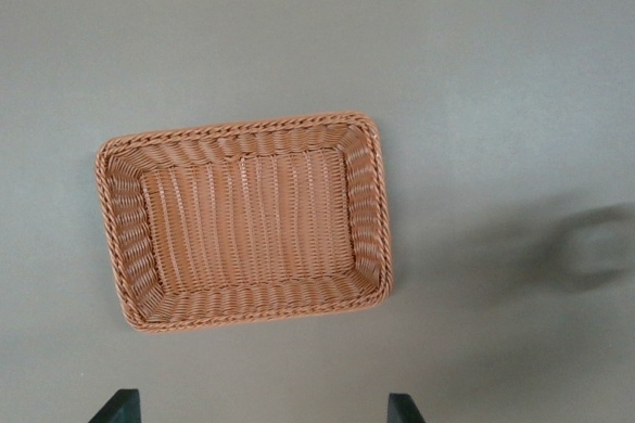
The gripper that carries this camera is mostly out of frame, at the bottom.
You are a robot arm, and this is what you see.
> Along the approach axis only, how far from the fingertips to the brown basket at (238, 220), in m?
0.423 metres
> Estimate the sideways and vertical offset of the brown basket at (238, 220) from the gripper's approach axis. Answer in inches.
Left by 2.5 inches, up by 3.0 inches
